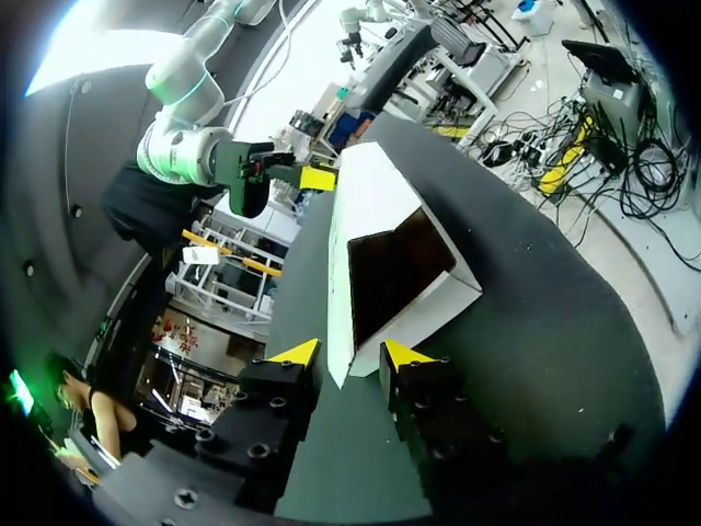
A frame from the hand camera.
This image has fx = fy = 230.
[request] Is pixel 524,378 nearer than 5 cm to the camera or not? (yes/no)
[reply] no
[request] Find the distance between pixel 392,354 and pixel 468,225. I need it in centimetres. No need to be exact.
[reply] 12 cm
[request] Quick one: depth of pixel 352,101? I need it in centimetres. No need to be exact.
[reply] 148 cm
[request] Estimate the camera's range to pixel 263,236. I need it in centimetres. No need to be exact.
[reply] 402 cm
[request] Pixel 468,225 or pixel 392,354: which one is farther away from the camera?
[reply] pixel 468,225
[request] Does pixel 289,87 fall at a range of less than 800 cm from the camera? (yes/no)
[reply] yes
